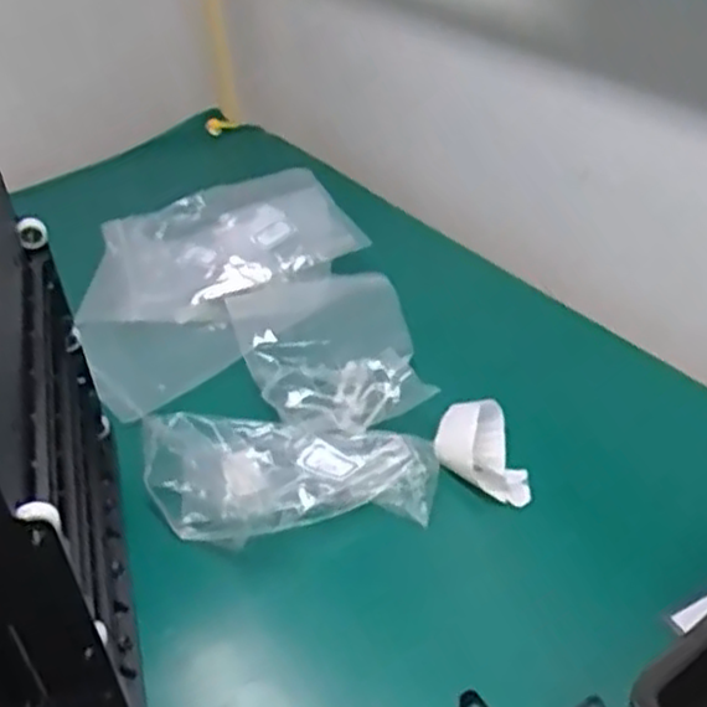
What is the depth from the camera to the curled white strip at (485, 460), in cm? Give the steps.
Edges: (472, 401), (514, 507)
Actual size across the line of sight ≈ 9.5 cm
Apparent size = √((514 − 472)² + (507 − 401)²) = 114 px
Focal length ≈ 900 px
Depth = focal length × actual size / apparent size = 900 × 9.5 / 114 = 75.0 cm
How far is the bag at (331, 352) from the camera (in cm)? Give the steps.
Edges: (303, 280), (365, 429)
Actual size across the line of sight ≈ 15.3 cm
Apparent size = √((365 − 303)² + (429 − 280)²) = 161 px
Depth = focal length × actual size / apparent size = 900 × 15.3 / 161 = 85.5 cm
